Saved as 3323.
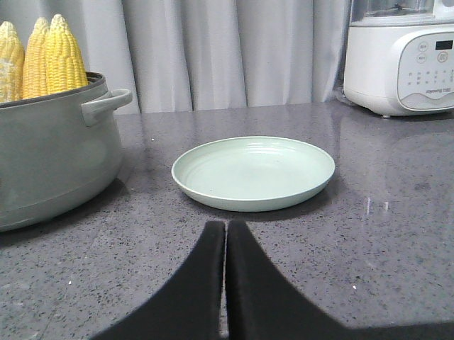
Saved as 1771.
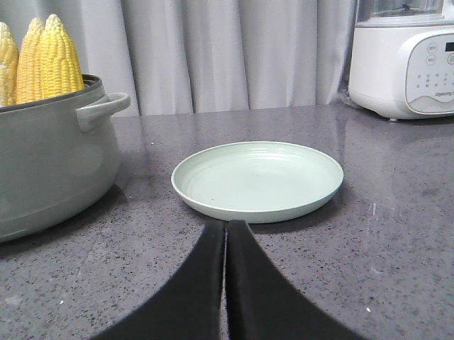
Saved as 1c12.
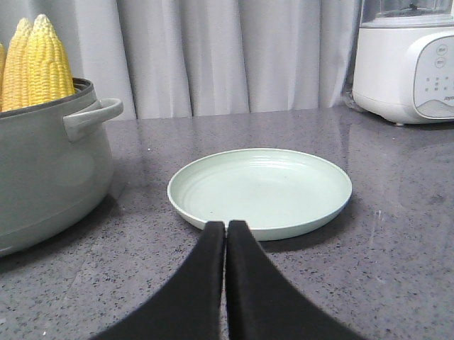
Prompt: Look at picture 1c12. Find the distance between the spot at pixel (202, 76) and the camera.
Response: Approximately 30.6 inches.

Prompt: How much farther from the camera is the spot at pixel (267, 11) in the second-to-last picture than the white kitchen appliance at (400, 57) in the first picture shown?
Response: 6.2 inches.

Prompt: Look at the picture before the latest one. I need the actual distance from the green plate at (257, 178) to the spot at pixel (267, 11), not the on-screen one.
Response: Approximately 18.2 inches.

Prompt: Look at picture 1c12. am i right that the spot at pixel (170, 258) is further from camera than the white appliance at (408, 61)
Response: No.

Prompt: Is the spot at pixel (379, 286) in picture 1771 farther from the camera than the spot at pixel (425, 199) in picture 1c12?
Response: No.

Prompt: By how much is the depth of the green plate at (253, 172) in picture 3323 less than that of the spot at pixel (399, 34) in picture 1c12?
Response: 4.3 inches.

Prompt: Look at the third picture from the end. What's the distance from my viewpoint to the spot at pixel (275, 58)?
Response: Approximately 31.9 inches.

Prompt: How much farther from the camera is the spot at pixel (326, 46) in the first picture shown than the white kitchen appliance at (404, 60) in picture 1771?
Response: 8.5 inches.

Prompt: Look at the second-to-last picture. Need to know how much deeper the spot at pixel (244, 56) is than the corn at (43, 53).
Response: Approximately 14.5 inches.

